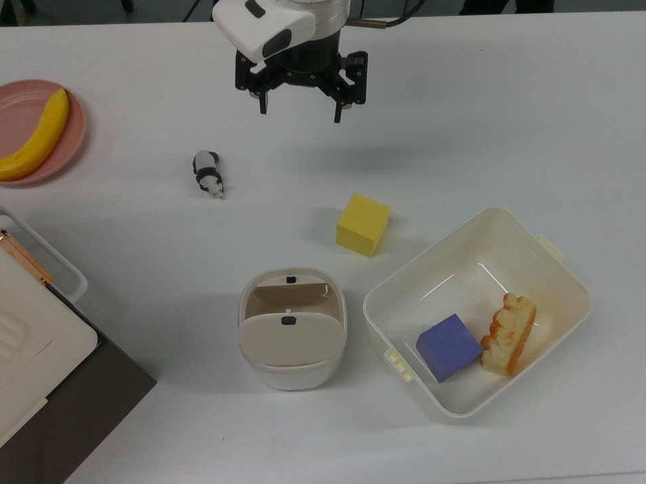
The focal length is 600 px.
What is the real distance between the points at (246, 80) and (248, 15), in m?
0.144
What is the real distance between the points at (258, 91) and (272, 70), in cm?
4.2
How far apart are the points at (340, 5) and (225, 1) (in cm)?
10.5
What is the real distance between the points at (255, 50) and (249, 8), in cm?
4.0
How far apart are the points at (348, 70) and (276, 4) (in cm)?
14.3
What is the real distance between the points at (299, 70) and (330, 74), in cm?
5.1
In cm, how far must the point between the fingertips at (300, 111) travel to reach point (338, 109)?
5.3
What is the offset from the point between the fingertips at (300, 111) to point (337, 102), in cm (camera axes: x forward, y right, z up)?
-4.1, 4.6, 0.1
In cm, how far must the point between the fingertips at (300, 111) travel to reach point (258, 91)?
6.8
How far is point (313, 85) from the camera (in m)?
0.675
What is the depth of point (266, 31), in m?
0.530
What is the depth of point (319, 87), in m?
0.668
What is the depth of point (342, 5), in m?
0.548
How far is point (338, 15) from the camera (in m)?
0.555
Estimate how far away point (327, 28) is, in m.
0.562
